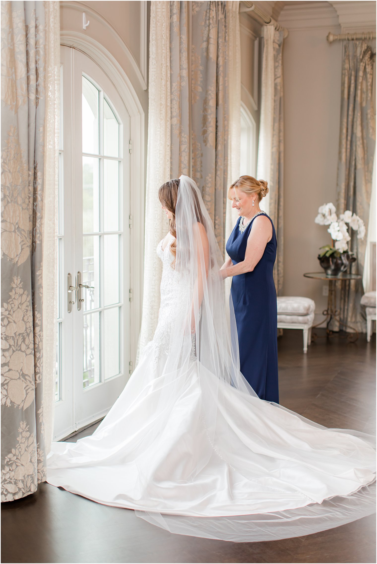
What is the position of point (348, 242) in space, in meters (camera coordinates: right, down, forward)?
(2.18, -0.55, 6.63)

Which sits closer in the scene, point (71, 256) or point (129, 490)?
point (129, 490)

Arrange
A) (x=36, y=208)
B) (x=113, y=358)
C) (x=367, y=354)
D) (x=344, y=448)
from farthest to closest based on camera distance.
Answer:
1. (x=367, y=354)
2. (x=113, y=358)
3. (x=344, y=448)
4. (x=36, y=208)

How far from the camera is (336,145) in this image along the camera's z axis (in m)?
6.70

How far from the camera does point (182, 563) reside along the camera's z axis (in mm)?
2000

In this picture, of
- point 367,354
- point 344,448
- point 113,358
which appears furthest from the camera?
point 367,354

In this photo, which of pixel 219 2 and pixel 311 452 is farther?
pixel 219 2

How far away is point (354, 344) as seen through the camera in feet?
19.8

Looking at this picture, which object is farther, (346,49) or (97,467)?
(346,49)

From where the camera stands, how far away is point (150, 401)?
2.75 meters

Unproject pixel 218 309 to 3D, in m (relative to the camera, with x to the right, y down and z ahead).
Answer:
(0.17, 0.16, 2.82)

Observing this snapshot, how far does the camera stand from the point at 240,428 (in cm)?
272

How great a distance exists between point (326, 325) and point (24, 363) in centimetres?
521

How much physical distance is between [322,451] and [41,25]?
2.69 m

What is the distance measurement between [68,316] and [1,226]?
3.68 feet

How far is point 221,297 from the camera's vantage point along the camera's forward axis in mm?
2855

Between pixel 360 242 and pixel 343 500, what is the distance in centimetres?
468

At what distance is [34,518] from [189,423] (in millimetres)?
864

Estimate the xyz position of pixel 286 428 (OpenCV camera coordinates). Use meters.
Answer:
(0.58, 0.86, 2.87)

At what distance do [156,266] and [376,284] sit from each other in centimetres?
391

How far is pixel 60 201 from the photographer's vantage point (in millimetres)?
3127

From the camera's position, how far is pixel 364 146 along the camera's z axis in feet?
21.2

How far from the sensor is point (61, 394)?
323 cm
